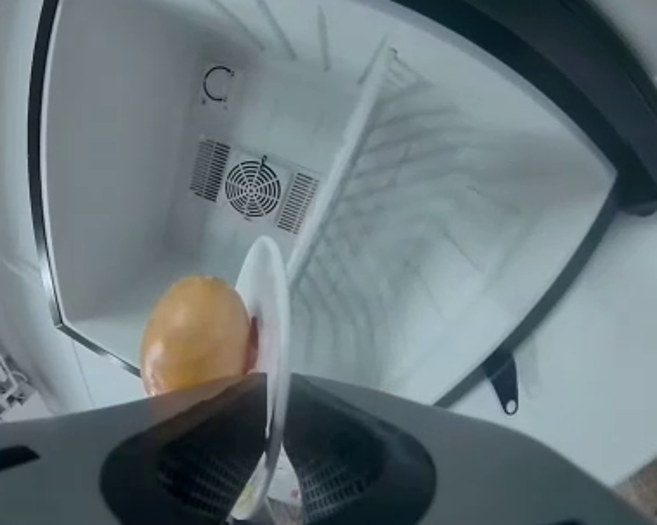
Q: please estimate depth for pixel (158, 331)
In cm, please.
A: 12.4 cm, roughly.
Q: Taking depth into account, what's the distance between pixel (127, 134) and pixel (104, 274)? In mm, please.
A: Straight line: 186 mm.
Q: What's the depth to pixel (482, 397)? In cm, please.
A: It's 24.1 cm away.
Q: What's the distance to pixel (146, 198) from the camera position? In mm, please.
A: The camera is 302 mm from pixel (146, 198).
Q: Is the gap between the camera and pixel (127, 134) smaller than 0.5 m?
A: yep
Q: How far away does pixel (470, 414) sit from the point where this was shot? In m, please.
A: 0.244 m, roughly.
